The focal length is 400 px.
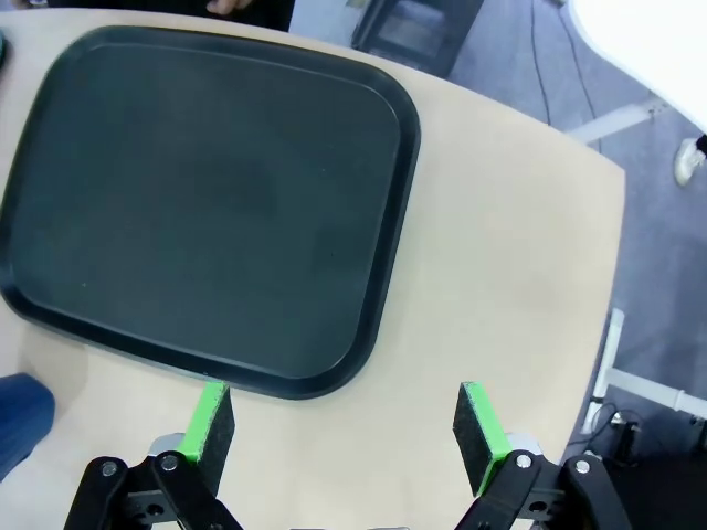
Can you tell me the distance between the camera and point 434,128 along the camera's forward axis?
0.318 m

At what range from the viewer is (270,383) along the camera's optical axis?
0.953 ft

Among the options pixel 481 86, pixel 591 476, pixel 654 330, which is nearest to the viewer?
pixel 591 476

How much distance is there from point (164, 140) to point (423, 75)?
0.741 feet

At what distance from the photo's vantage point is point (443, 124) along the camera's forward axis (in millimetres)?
319

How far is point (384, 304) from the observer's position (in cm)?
31.3

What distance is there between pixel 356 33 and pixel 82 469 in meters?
1.263

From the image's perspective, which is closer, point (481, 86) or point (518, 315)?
point (518, 315)

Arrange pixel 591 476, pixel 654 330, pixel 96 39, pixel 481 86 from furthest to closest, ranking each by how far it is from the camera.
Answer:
pixel 654 330
pixel 481 86
pixel 96 39
pixel 591 476

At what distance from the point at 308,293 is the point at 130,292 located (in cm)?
14.3

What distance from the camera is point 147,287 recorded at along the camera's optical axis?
283 mm

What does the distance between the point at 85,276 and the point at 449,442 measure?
33.9 centimetres

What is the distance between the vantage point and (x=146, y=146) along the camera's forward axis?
0.924 feet

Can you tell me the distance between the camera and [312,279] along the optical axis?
0.986 feet

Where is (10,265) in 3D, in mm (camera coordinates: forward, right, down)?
(263, -308, -7)

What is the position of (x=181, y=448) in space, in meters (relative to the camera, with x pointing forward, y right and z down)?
(0.096, -0.048, 0.048)

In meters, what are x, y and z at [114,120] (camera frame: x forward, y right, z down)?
(0.277, -0.202, -0.129)

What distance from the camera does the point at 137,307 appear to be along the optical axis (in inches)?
11.12

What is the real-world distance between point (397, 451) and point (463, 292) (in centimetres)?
14.6

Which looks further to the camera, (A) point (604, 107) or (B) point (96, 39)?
(A) point (604, 107)

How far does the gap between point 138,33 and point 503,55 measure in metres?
1.329

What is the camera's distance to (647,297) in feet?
4.389

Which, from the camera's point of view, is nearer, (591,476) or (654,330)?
(591,476)
